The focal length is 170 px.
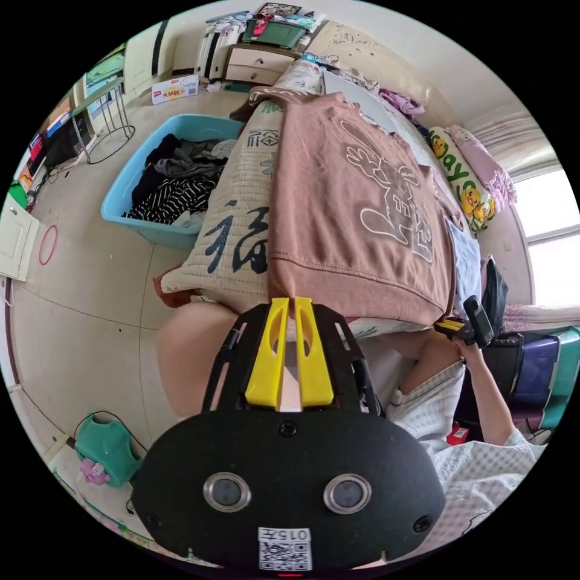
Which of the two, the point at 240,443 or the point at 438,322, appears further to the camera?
the point at 438,322

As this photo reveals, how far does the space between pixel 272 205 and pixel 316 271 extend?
8.6cm

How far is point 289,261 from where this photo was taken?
0.163m

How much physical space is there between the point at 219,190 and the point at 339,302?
223mm

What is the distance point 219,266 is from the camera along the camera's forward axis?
0.546ft

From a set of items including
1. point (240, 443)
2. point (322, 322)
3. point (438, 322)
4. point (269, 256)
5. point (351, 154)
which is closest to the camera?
point (240, 443)

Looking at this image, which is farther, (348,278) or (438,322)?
(438,322)

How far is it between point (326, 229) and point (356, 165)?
186 mm

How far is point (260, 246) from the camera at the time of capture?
0.563 feet

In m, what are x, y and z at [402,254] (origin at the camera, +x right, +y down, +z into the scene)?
(0.189, -0.072, 0.250)

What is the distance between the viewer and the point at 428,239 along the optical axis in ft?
1.050

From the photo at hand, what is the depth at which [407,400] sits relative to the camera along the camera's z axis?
11.09 inches

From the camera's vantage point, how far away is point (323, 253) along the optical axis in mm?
189

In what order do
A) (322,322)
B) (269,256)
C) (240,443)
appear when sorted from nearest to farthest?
(240,443) → (322,322) → (269,256)

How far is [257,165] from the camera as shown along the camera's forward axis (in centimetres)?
19.4

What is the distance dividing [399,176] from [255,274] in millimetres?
443

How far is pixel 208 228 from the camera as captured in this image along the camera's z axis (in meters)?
0.176

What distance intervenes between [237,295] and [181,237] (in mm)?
311

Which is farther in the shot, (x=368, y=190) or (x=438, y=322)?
(x=438, y=322)

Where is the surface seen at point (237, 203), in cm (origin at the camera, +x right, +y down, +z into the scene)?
(-6.6, -11.0, 17.8)

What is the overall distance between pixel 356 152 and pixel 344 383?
400 mm

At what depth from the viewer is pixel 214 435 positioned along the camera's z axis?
0.041 meters

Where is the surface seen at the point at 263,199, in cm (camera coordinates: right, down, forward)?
(-3.5, -11.5, 18.1)
